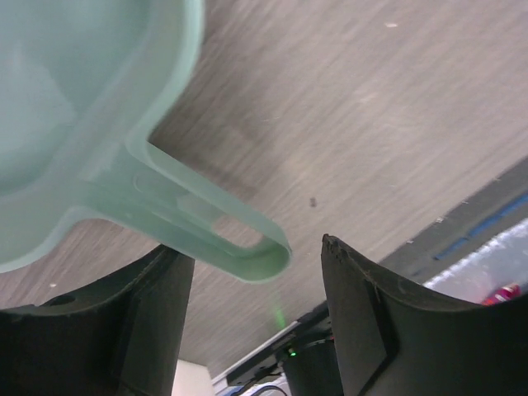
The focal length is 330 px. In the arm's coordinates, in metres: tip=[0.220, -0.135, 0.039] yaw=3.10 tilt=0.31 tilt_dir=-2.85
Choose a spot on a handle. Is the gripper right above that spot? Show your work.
Handle: pixel (145, 191)
Spot straight below the gripper: (241, 198)
Error right in the picture ≈ -0.041 m
Error up in the picture ≈ 0.038 m
Picture right, in the arm's axes = (cos(yaw), sin(yaw)) = (cos(3.10), sin(3.10)) = (-0.999, 0.042)
Picture up, in the arm's axes = (-sin(yaw), cos(yaw)) = (-0.042, -0.999)
Move = error right * picture right + error up * picture up = -0.041 * (-0.999, 0.042) + 0.038 * (-0.042, -0.999) = (0.039, -0.040) m
Goal = tip + move = (0.220, -0.135) + (0.039, -0.040) = (0.259, -0.175) m
Distance to move = sqrt(0.039^2 + (-0.040)^2) = 0.056 m
Lined up (within 0.02 m)? 0.056 >= 0.02, so no
